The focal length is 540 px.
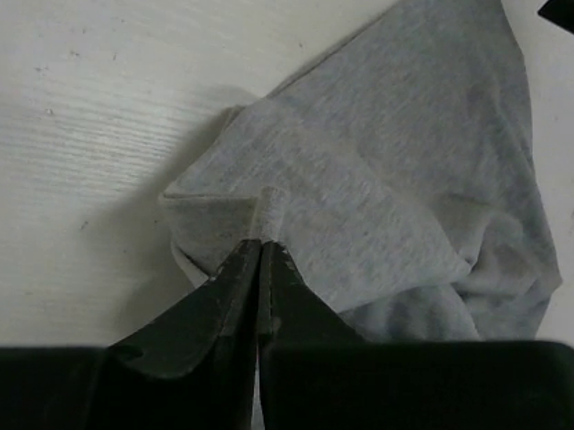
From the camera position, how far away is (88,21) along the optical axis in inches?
8.29

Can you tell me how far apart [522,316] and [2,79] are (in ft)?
1.026

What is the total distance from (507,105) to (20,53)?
30.8 centimetres

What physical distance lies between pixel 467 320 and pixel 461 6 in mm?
211

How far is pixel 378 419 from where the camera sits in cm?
3.1

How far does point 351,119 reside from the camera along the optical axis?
0.289m

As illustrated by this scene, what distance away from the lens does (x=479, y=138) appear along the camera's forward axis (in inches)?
13.91

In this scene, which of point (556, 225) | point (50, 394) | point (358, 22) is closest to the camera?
point (50, 394)

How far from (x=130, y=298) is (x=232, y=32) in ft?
0.424

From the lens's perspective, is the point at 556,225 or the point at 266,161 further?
the point at 556,225

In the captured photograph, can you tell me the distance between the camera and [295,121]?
23.9 cm

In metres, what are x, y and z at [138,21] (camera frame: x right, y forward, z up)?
(-0.063, 0.222, 0.082)

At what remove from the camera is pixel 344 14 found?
29.1 centimetres

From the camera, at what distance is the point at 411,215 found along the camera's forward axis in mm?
251

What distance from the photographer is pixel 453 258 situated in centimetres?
26.4

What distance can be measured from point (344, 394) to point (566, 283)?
1.429 feet

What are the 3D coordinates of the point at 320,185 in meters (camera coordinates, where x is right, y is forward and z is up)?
(0.014, 0.231, 0.013)

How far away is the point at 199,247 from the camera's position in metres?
0.197

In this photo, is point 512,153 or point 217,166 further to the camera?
point 512,153

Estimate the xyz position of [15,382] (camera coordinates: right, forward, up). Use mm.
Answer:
(-16, 32, -10)

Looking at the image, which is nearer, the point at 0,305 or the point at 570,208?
the point at 0,305

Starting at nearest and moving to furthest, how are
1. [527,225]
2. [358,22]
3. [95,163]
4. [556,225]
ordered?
[95,163]
[358,22]
[527,225]
[556,225]

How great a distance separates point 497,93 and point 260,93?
19.4cm
